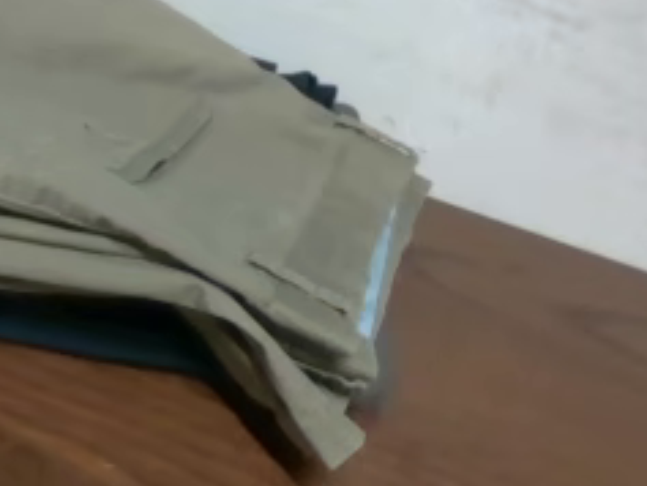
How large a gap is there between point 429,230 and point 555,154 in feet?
0.331

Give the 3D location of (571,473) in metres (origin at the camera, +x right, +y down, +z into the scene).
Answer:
(0.112, 0.105, 0.409)

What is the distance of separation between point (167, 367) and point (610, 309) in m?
0.311

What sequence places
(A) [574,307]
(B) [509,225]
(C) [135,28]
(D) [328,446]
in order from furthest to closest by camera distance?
1. (B) [509,225]
2. (A) [574,307]
3. (C) [135,28]
4. (D) [328,446]

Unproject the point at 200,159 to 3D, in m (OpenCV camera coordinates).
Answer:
(-0.056, -0.037, 0.395)

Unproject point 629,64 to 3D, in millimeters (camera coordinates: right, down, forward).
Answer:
(187, -110, 571)

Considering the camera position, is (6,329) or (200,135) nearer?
(6,329)

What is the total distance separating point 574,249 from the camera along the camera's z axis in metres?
0.627

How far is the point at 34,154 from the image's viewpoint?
1.089ft

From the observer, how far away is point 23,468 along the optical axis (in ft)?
0.982

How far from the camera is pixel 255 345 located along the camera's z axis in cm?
30.7

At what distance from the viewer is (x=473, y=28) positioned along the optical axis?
56.5 cm

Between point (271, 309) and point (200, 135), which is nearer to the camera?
point (271, 309)

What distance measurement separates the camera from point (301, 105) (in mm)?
474

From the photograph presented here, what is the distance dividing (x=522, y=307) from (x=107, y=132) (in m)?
0.274

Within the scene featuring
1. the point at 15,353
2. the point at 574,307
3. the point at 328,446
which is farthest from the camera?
the point at 574,307

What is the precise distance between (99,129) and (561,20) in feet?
1.033

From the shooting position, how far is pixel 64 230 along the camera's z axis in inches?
12.57

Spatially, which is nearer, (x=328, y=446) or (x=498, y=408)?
(x=328, y=446)

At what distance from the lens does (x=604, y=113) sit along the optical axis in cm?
58.6

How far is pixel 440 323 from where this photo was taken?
0.484 metres

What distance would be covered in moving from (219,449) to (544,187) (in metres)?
0.349

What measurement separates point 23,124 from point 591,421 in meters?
0.307
